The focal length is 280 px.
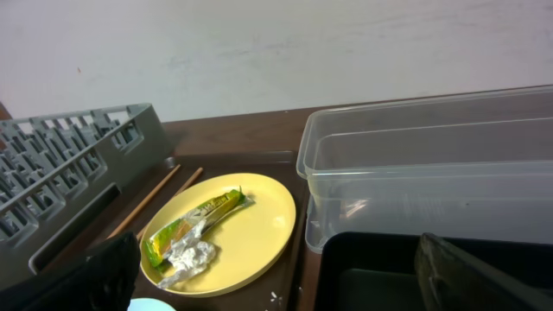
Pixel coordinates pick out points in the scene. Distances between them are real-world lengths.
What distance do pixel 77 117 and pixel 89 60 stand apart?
7.09 inches

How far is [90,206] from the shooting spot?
396 mm

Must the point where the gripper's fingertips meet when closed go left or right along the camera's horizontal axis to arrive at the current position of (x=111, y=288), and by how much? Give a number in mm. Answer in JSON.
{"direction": "left", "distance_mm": 47}

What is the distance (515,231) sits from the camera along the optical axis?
22.3 cm

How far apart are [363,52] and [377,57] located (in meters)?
0.028

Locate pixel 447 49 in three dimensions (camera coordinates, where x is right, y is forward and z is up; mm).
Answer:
(311, 498, 188)

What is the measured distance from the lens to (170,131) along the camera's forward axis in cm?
66.4

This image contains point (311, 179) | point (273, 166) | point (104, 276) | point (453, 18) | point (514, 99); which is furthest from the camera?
point (453, 18)

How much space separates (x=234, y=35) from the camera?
0.574m

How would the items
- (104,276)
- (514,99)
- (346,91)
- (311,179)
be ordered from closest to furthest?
(104,276)
(311,179)
(514,99)
(346,91)

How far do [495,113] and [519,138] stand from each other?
1.70 inches

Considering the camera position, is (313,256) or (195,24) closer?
(313,256)

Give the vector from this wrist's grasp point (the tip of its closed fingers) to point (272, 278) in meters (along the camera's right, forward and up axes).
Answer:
(-0.001, 0.179, -0.087)

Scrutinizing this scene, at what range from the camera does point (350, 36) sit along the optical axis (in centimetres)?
52.5

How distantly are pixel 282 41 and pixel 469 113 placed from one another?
36.8 cm

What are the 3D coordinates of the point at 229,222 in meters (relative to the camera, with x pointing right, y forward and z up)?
(-0.056, 0.353, -0.086)

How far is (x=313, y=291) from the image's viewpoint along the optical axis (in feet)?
0.836

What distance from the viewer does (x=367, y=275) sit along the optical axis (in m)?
0.256

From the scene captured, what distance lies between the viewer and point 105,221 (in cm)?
40.2

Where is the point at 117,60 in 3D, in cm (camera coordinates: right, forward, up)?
(-37.5, 66.8, 22.4)

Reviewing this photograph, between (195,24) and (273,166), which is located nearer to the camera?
(273,166)

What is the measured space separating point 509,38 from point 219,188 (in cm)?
54.1

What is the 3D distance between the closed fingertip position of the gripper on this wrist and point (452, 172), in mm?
175

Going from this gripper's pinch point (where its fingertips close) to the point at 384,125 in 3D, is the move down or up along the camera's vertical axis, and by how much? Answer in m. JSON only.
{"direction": "up", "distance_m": 0.068}

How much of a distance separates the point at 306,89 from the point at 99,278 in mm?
562

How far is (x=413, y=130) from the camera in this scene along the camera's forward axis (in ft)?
1.059

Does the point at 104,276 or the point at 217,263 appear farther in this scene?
the point at 217,263
